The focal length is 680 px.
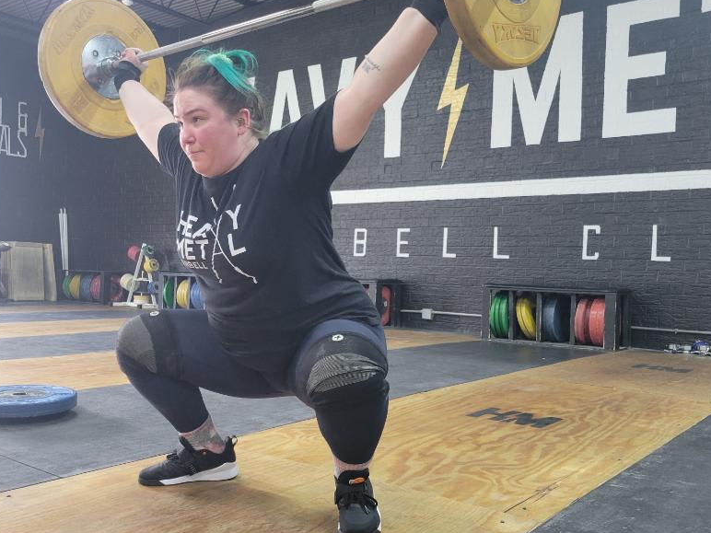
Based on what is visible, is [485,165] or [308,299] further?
[485,165]

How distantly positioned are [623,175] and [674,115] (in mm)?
515

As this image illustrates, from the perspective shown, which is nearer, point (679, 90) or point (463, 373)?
point (463, 373)

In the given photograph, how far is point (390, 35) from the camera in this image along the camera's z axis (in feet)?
4.29

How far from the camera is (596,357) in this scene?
14.2 feet

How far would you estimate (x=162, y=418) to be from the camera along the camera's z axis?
7.66ft

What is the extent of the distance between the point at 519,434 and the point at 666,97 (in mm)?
3456

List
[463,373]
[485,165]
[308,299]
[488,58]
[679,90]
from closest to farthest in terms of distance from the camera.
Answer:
[308,299], [488,58], [463,373], [679,90], [485,165]

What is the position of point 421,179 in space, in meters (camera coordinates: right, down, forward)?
(0.58, -0.77, 5.99)

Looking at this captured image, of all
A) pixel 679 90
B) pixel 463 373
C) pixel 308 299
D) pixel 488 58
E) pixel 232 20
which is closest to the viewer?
pixel 308 299

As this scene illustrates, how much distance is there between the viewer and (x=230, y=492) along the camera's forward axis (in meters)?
1.60

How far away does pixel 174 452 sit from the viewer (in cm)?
166

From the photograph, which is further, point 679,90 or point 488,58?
point 679,90

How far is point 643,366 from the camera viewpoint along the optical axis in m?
3.93

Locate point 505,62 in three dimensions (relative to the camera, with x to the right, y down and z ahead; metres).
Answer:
(0.37, -0.51, 1.70)

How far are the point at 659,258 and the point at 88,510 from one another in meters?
4.28

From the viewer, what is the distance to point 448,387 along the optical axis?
3.11m

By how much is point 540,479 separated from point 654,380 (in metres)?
1.96

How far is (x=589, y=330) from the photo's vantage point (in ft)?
15.8

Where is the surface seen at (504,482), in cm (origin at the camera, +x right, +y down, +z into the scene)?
(37, 54, 172)

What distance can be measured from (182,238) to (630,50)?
172 inches

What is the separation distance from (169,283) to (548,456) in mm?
5902

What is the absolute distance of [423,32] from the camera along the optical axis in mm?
1280
